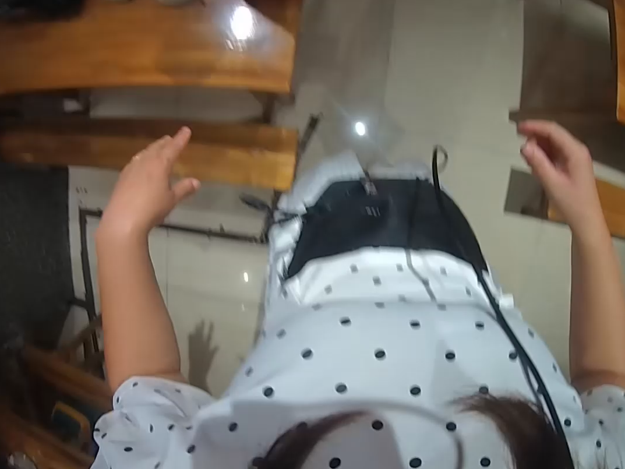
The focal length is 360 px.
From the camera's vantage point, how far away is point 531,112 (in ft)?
4.016

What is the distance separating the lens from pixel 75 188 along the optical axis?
1.460 m

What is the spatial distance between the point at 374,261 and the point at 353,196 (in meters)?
0.086

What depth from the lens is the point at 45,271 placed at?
4.663 ft

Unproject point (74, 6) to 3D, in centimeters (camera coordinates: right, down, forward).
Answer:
(-50.6, -49.5, 52.7)

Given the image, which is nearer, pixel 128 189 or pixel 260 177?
pixel 128 189

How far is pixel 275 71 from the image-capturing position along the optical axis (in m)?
0.591

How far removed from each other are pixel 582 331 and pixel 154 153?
537mm

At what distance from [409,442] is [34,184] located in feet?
5.307

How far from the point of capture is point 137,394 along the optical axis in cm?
28.7

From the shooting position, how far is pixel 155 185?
1.164 feet

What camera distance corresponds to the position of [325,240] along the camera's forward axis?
38.6cm

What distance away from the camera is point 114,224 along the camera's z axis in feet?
1.079

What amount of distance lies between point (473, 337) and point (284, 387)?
12.7 cm

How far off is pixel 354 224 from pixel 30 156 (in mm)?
1260

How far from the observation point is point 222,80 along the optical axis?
0.605 m

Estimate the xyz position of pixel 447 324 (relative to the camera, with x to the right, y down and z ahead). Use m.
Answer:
(0.091, 0.060, 0.224)

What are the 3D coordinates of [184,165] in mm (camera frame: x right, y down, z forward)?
(-355, -193, 942)

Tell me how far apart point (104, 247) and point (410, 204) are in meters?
0.323
